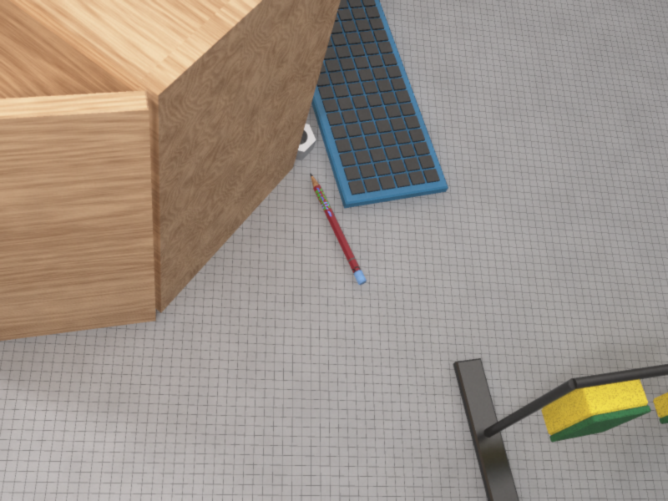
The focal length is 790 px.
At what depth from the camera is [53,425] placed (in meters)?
0.753

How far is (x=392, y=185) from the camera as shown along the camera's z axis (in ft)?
3.013

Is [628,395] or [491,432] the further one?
[491,432]

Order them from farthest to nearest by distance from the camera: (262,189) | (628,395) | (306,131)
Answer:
(306,131) > (262,189) > (628,395)

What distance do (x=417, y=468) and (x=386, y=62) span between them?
49.7cm

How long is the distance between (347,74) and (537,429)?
0.474 metres

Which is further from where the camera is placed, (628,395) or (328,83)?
(328,83)

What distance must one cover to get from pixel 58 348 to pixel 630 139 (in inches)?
29.69

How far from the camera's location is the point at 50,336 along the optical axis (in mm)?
788

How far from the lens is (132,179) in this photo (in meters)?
0.544

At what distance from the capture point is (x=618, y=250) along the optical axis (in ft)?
3.157

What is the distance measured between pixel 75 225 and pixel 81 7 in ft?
0.550

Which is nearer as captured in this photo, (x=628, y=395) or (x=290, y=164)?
(x=628, y=395)

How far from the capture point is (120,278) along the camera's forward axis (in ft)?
2.279

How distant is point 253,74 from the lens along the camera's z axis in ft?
1.973

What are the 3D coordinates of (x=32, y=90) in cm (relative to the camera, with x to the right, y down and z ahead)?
(-25.8, -13.7, 67.3)

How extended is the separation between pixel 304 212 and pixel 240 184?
0.484 ft

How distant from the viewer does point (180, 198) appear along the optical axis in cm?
63.8

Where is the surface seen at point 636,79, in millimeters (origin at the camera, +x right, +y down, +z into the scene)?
(418, -236, 1087)

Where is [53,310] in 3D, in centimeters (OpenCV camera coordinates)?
(-25.9, 5.5, 73.0)

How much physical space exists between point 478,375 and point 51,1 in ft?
1.853

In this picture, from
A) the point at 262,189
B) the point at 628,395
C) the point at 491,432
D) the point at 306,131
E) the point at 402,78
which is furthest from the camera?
the point at 402,78

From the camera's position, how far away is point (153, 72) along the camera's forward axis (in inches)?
19.05
